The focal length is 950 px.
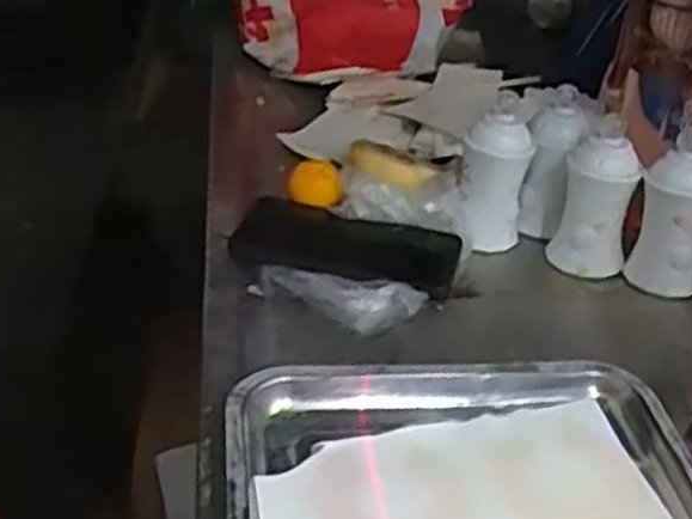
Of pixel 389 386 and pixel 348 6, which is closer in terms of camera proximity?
pixel 389 386

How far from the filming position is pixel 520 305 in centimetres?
68.0

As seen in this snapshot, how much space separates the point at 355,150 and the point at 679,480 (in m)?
0.380

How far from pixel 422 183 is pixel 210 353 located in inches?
8.92

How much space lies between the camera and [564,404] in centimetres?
56.9

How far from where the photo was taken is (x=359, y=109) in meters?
0.936

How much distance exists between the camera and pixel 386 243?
0.712 metres

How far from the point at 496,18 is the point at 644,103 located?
1.820ft

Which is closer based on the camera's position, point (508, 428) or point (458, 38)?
point (508, 428)

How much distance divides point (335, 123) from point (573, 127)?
0.267 metres

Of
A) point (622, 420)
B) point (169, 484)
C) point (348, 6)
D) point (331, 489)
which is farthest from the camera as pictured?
point (169, 484)

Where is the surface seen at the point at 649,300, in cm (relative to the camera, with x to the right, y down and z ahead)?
(22.8, 3.1, 70.5)

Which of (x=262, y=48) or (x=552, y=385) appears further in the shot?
(x=262, y=48)

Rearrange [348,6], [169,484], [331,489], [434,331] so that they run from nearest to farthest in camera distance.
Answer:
[331,489] → [434,331] → [348,6] → [169,484]

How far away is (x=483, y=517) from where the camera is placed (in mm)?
490

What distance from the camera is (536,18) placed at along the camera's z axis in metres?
1.227

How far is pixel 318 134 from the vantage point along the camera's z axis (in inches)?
36.39

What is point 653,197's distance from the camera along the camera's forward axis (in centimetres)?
69.0

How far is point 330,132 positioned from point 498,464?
48.5 centimetres

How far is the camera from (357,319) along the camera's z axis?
25.15 inches

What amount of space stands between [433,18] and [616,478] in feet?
2.136

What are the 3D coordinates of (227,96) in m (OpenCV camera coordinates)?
(-0.122, -0.169, 0.992)

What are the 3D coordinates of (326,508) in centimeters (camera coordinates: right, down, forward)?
(-1.0, 12.6, 48.3)
